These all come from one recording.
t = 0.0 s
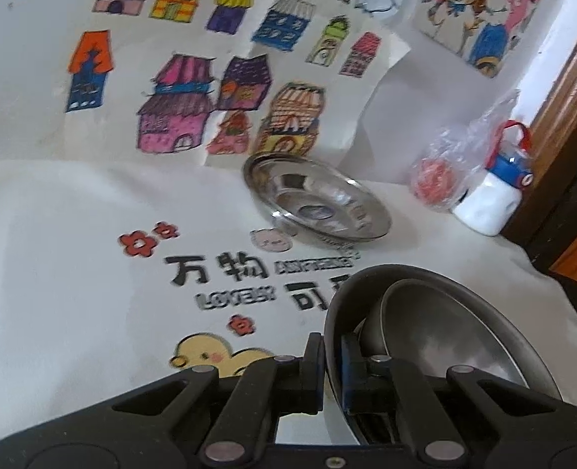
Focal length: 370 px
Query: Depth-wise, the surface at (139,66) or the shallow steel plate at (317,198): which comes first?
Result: surface at (139,66)
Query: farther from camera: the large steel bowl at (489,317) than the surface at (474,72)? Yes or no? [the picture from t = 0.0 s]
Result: no
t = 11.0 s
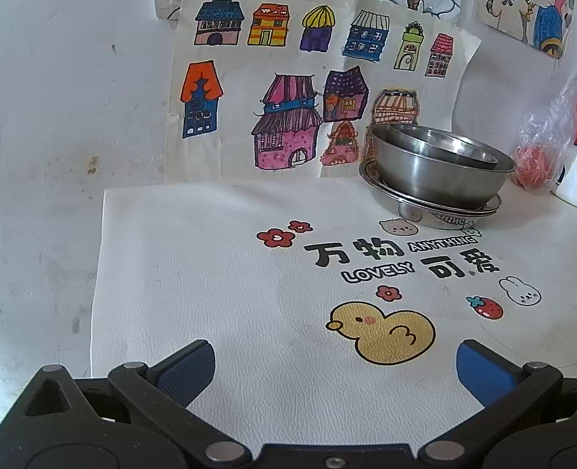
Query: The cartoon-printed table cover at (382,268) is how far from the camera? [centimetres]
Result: 29.9
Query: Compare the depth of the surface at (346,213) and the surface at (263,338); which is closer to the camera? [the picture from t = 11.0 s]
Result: surface at (263,338)
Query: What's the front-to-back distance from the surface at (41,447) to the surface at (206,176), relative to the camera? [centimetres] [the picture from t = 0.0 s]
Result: 35.9
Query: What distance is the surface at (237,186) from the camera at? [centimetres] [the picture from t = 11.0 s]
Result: 41.0
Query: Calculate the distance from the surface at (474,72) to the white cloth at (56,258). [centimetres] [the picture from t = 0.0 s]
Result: 62.8
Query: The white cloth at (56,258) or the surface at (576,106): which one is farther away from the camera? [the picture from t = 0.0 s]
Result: surface at (576,106)
